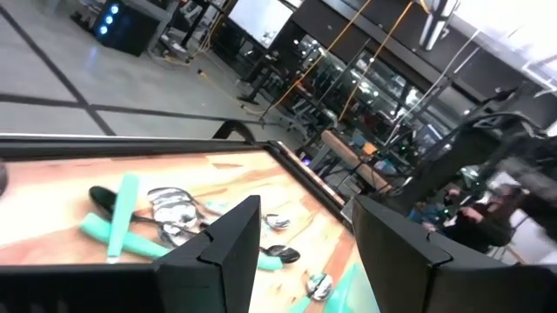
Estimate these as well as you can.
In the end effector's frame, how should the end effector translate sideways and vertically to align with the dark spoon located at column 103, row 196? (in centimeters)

Move 20.0 centimeters to the left and 8.3 centimeters down.

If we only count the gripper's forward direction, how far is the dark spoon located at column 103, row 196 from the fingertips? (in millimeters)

169 millimeters forward.

